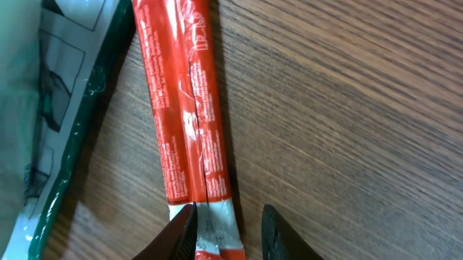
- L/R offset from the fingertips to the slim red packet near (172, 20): 2 centimeters to the left
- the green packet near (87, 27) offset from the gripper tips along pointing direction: 3 centimeters
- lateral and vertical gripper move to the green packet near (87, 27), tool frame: 6 centimeters to the left and 7 centimeters up
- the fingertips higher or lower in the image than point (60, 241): higher
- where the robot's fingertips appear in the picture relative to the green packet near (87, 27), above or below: below
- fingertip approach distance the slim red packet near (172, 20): 3 centimeters
